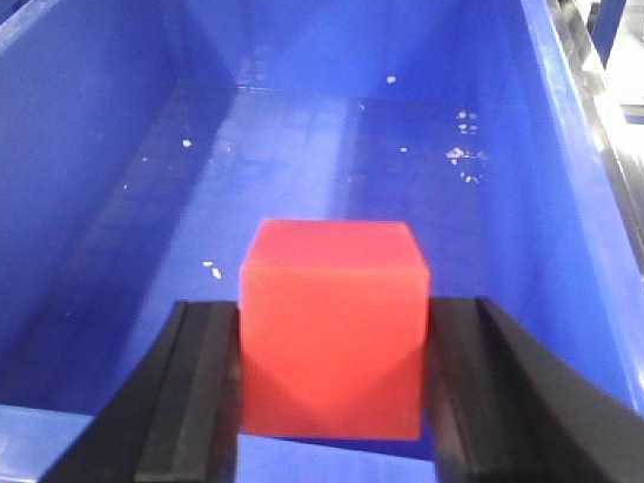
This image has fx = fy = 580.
(1) Left or right: which way does the blue bin at <210, 78> travel to reach the red block at <336, 289> in this shot?
Solution: Right.
(2) Tell me whether the blue bin at <210, 78> needs to go down or up in the image to reach the red block at <336, 289>.
Solution: Down.
(3) If someone dragged the red block at <336, 289> to the blue bin at <210, 78>, would that drag bring the object closer to the camera or farther from it?
Solution: Farther.
(4) is the red block at <336, 289> too wide for a gripper opening of 1cm? (yes/no)
Solution: Yes.
